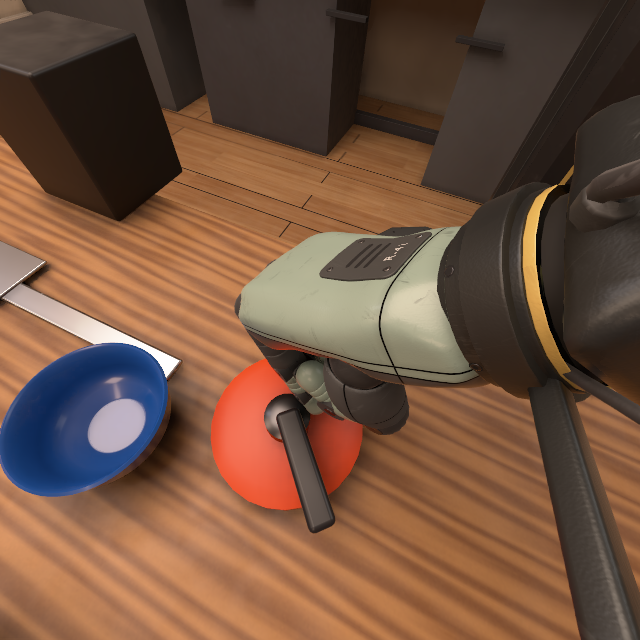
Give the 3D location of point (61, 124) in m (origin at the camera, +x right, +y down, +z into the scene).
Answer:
(-0.252, -0.190, 0.301)

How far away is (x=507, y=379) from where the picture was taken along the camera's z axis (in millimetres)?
85

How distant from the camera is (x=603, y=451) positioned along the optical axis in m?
0.28

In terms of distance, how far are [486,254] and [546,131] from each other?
68.5 cm

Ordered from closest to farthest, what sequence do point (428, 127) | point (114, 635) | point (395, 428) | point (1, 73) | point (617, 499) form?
1. point (395, 428)
2. point (114, 635)
3. point (617, 499)
4. point (1, 73)
5. point (428, 127)

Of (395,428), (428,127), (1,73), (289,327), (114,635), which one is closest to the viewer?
(289,327)

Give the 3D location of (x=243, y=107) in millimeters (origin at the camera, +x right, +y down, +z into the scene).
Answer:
(-450, -1250, 1823)

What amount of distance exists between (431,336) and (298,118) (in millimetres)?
1998

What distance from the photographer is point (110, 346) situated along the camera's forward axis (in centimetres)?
25.2

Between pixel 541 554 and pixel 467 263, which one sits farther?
pixel 541 554

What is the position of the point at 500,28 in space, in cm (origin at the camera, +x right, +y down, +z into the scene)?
(67.3, -108.6, 115.4)

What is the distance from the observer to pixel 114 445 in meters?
0.25

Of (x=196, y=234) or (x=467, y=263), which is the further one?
(x=196, y=234)

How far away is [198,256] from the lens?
37.6cm

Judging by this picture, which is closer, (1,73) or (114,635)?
(114,635)

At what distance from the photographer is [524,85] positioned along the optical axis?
124.5 cm

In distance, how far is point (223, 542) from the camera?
0.742 ft

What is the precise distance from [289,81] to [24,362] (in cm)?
183.6

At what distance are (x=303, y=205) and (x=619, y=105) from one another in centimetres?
161.9

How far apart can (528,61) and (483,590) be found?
1.68m

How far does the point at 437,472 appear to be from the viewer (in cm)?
25.9

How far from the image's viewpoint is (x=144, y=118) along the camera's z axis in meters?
0.38

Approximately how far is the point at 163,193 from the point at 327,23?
3.554 ft
